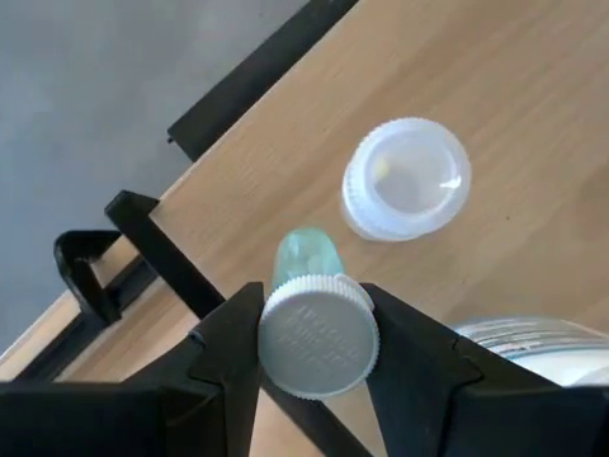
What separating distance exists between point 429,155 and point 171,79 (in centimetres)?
124.2

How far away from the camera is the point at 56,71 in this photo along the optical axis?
4.010 ft

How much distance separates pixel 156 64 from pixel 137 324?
108.6 centimetres

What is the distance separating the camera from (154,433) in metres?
0.04

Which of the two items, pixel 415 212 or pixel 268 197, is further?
pixel 268 197

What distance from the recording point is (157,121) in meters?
1.19

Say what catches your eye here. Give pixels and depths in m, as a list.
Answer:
- white cap [314,333]: 0.085 m
- frosted white bottle [407,180]: 0.110 m

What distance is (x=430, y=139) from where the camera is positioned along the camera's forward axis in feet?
0.35

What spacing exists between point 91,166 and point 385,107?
1241 millimetres

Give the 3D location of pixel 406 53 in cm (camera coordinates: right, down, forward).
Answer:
(4.2, -7.2, 17.2)

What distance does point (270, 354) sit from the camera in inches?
3.36

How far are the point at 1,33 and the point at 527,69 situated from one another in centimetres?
160.0

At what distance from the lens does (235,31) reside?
3.898 feet

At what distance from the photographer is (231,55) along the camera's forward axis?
46.68 inches

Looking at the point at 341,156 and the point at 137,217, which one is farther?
the point at 341,156

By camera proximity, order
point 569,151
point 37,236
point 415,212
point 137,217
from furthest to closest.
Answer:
point 37,236, point 569,151, point 137,217, point 415,212

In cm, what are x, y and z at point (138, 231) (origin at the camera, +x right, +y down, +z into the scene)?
(-6.0, 0.1, 14.5)

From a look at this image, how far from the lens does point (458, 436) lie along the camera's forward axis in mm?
62
